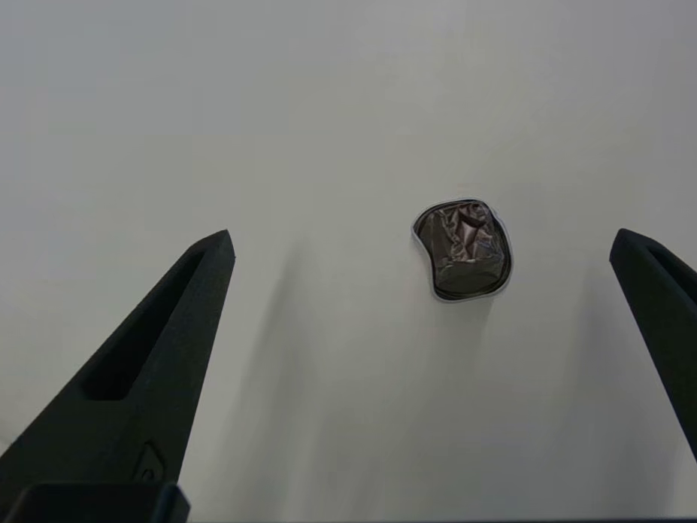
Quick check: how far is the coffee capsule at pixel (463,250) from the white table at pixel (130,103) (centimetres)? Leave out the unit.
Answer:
13.9
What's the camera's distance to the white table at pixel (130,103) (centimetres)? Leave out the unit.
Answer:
19.2
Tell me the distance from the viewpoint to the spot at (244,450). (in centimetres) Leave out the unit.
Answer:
15.9
